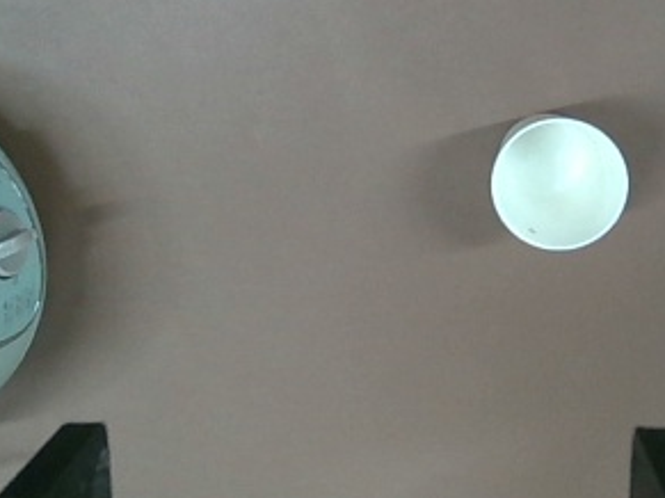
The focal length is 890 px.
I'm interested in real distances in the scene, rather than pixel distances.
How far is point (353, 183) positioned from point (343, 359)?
126mm

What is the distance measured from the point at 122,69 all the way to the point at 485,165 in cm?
24.7

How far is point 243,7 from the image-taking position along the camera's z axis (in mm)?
566

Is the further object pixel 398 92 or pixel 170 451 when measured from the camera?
pixel 170 451

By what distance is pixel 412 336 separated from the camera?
62.0 cm

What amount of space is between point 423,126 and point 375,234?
0.080 m

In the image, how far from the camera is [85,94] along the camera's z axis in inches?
23.47

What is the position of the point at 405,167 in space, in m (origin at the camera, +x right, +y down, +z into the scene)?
(0.049, -0.054, 0.585)

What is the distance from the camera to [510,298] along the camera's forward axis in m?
0.603

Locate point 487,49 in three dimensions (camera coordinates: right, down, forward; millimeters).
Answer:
(100, -128, 554)

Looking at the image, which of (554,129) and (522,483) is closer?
(554,129)

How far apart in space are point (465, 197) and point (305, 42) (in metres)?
0.147

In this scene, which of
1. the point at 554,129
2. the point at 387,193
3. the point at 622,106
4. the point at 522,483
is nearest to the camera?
the point at 554,129

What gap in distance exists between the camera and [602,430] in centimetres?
62.4

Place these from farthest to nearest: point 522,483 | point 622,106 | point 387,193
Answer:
point 522,483, point 387,193, point 622,106

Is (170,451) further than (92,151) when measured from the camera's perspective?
Yes

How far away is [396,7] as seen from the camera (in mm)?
553

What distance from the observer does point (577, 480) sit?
63.8cm

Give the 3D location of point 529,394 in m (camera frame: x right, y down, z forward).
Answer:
(0.137, 0.100, 0.622)

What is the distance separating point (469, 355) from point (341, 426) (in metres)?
0.105

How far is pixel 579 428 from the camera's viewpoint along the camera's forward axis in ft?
2.052

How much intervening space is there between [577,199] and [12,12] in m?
0.382

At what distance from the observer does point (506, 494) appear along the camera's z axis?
0.647 m
